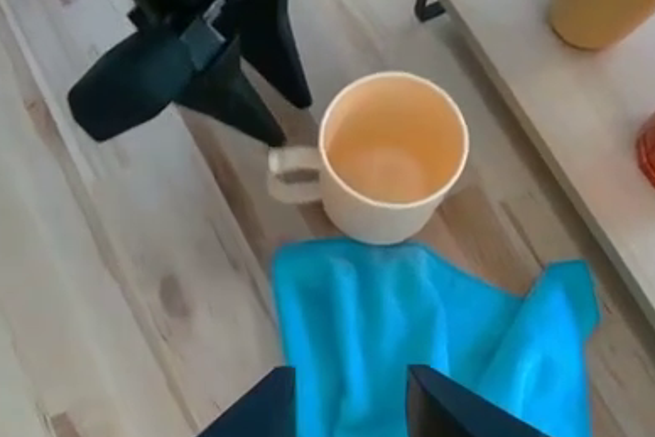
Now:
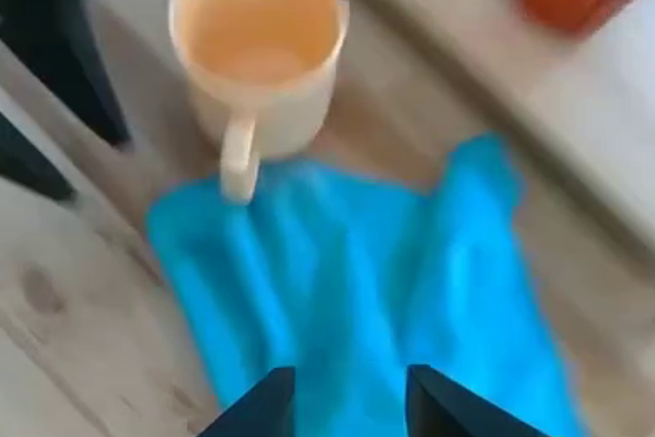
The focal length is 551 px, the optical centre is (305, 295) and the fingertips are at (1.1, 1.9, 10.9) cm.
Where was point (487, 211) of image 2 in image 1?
[564, 327]
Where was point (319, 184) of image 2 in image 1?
[423, 266]
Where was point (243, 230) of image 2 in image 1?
[349, 291]
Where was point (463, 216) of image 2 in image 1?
[543, 325]
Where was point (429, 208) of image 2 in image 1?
[516, 310]
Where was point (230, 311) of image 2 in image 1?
[321, 354]
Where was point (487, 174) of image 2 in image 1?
[572, 295]
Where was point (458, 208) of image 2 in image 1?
[540, 317]
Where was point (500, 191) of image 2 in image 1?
[580, 313]
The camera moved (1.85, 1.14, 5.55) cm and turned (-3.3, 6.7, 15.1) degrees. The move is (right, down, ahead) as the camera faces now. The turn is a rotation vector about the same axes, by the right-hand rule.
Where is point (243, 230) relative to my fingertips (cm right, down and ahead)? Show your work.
Same point in image 1: (349, 291)
Lens distortion: small
Corrected for the turn = (349, 291) rotated by (3.3, -6.7, -15.1) degrees = (278, 257)
Disparity in x = 278 − 243 = 35 px
Pixels from centre = 278 − 305 = -27 px
Depth = (focal length × move right − pixels from centre × move ahead) ÷ disparity = (551 × 1.85 − (-27) × 5.55) ÷ 35 = (1019.35 − (-149.85)) ÷ 35 = 1169.2 ÷ 35 = 33.4 cm
Right of the camera = (x − centre x) × depth ÷ focal length = (243 − 305) × 33.4 ÷ 551 = -3.8 cm
Down from the camera = (y − centre y) × depth ÷ focal length = (230 − 295) × 33.4 ÷ 551 = -3.9 cm
From the fingertips = (right, down, depth) − fingertips = (-3.8, -3.9, 33.4) − (1.1, 1.9, 10.9) = (-4.9, -5.8, 22.5) cm
Would the fingertips close on that exact spot? no
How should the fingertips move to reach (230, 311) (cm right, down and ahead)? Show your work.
Same point in image 1: (321, 354)
Lens distortion: small
Corrected for the turn = (321, 354) rotated by (3.3, -6.7, -15.1) degrees = (268, 325)
Disparity in x = 268 − 230 = 38 px
Pixels from centre = 268 − 305 = -37 px
Depth = (focal length × move right − pixels from centre × move ahead) ÷ disparity = (551 × 1.85 − (-37) × 5.55) ÷ 38 = (1019.35 − (-205.35)) ÷ 38 = 1224.7 ÷ 38 = 32.2 cm
Right of the camera = (x − centre x) × depth ÷ focal length = (230 − 305) × 32.2 ÷ 551 = -4.4 cm
Down from the camera = (y − centre y) × depth ÷ focal length = (311 − 295) × 32.2 ÷ 551 = 0.9 cm
From the fingertips = (right, down, depth) − fingertips = (-4.4, 0.9, 32.2) − (1.1, 1.9, 10.9) = (-5.5, -1.0, 21.3) cm
Would the fingertips close on that exact spot? no
